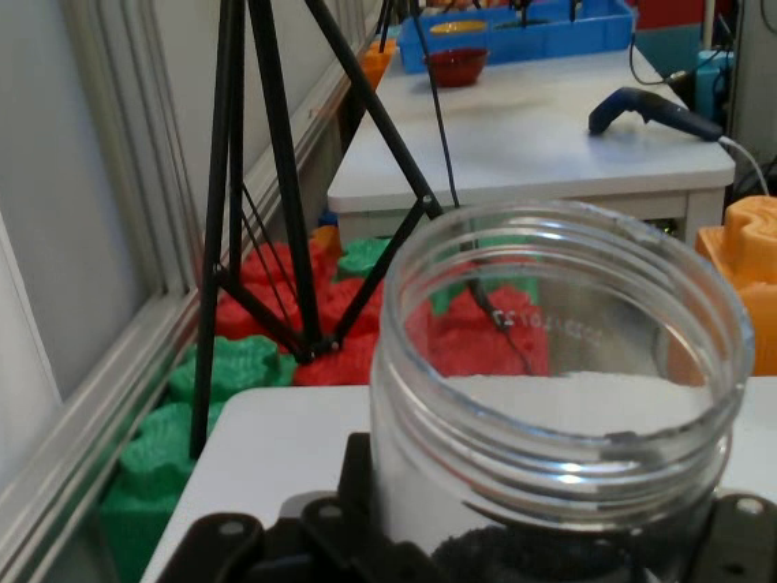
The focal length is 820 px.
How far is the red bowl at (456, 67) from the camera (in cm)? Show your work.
Actual size ≈ 11.9 cm
Edges: (432, 67), (482, 67)
Size in the image = 482 − 432 = 50 px
Distance from the camera = focal length × actual size ÷ size in the image = 820 × 11.9 ÷ 50 = 195.2 cm
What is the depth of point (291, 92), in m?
2.127
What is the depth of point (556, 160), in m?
1.358
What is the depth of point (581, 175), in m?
1.270
